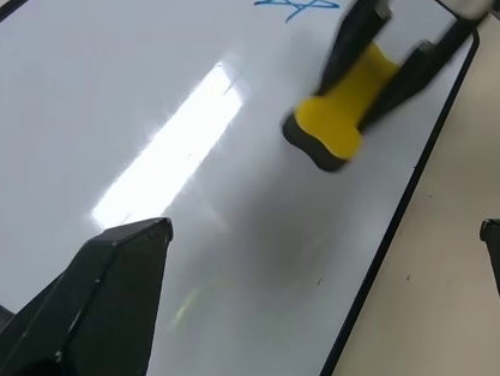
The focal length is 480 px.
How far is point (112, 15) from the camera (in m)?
0.221
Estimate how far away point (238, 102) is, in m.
0.232
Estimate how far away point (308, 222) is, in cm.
22.6
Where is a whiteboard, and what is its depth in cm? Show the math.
Position in the image: (131, 96)
Edge pixels: (9, 15), (380, 244)
Size in the image = sqrt((380 - 9)**2 + (244 - 15)**2) = 436 px
Physical size ~ 19.7 cm
Distance from the camera = focal length * physical size / size in the image = 480 * 19.7 / 436 = 21.7 cm
